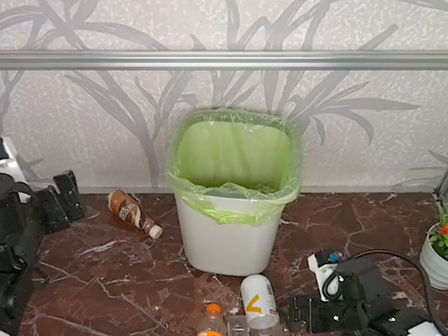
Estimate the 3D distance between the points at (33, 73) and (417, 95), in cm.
89.3
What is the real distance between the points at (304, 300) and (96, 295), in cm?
49.8
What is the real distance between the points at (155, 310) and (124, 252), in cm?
19.2
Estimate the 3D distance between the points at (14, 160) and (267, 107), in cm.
68.2
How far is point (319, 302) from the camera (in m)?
0.80
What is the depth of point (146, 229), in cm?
112.3
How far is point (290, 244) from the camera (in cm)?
113.4
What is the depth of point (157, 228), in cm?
113.2
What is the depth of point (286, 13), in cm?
92.4
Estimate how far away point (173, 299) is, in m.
1.03
